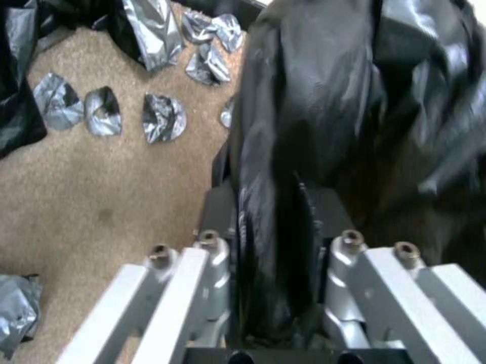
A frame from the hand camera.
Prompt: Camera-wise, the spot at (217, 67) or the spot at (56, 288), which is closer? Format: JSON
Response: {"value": "spot at (56, 288)"}

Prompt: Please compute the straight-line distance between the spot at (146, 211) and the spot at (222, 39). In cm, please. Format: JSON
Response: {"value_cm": 26.9}

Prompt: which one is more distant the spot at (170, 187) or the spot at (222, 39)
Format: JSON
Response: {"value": "spot at (222, 39)"}

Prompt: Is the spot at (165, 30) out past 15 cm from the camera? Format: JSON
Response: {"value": true}

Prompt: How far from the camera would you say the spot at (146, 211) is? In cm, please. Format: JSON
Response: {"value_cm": 33.9}

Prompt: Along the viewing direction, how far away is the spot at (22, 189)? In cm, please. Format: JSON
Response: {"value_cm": 29.9}

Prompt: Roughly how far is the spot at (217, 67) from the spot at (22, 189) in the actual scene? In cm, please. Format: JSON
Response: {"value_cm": 30.2}

